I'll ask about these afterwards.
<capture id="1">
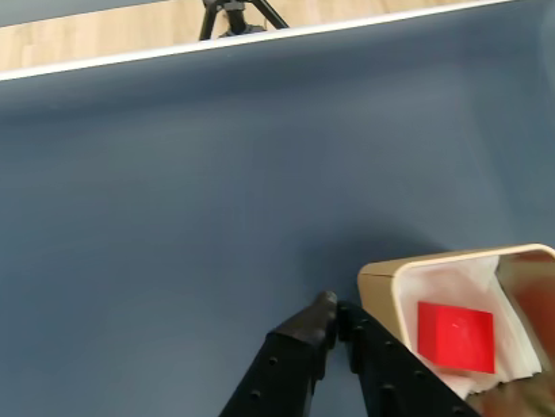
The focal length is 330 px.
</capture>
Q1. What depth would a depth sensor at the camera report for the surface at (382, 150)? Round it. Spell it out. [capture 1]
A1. Fifteen centimetres.

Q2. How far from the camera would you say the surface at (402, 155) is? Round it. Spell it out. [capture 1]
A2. Fifteen centimetres.

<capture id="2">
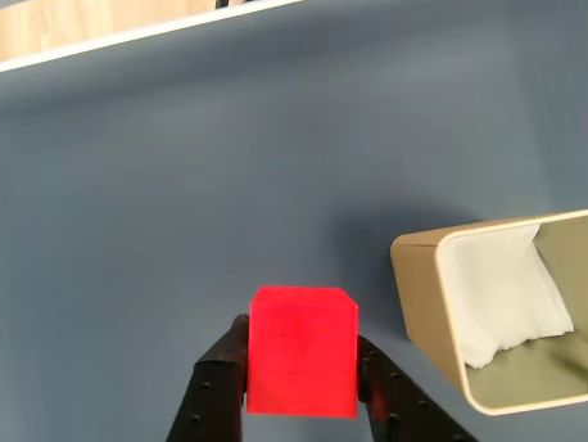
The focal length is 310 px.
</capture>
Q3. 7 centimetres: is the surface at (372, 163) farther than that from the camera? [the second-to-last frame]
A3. Yes.

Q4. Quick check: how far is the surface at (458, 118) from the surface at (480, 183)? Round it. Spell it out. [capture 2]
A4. Five centimetres.

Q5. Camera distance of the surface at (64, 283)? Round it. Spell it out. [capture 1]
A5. Fifteen centimetres.

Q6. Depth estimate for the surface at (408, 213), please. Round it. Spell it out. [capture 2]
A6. Twenty-two centimetres.

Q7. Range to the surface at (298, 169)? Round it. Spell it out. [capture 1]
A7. Fifteen centimetres.

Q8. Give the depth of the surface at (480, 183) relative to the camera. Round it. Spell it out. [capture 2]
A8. Twenty-two centimetres.

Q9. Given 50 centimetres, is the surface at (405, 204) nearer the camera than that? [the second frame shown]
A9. Yes.

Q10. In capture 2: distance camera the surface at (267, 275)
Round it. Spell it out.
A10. Twenty-one centimetres.

